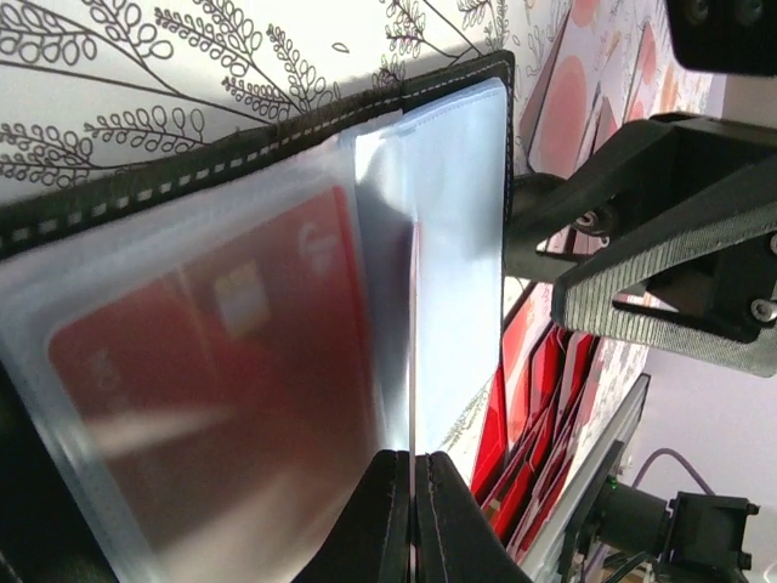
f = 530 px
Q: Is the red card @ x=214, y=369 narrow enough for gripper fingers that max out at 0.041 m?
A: no
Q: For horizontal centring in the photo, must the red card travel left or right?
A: right
